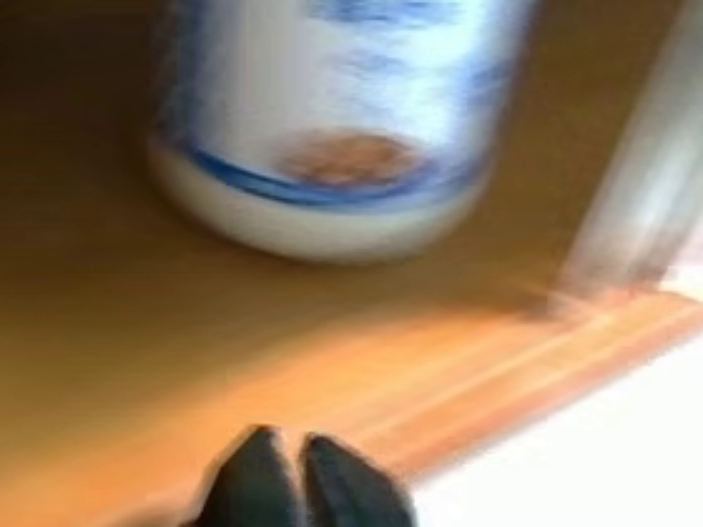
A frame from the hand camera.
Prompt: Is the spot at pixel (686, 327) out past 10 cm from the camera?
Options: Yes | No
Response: Yes

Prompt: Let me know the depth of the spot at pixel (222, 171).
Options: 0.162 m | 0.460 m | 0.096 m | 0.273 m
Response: 0.162 m

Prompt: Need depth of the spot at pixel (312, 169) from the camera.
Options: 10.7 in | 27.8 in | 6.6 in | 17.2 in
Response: 6.6 in

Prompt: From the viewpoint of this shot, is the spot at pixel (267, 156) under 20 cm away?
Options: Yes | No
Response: Yes

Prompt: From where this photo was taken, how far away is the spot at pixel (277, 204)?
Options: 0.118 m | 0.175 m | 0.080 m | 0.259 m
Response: 0.175 m

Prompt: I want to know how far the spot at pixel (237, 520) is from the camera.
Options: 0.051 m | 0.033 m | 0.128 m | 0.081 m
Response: 0.081 m

